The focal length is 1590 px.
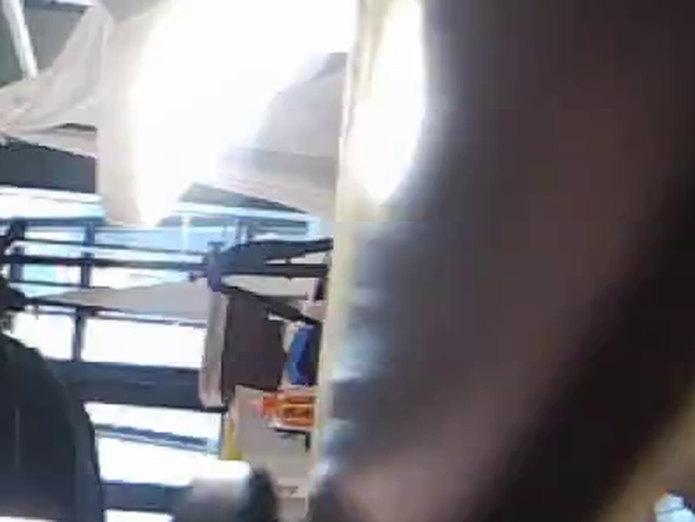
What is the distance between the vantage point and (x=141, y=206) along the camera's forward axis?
303mm

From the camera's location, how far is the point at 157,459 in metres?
5.062

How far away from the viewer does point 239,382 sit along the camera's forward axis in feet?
11.941

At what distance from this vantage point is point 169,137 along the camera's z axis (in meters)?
0.309

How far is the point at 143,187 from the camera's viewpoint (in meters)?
0.301

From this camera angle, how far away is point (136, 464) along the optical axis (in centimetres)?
505.6

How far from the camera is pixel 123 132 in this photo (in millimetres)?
294

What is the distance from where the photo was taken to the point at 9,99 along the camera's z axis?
118.89 inches
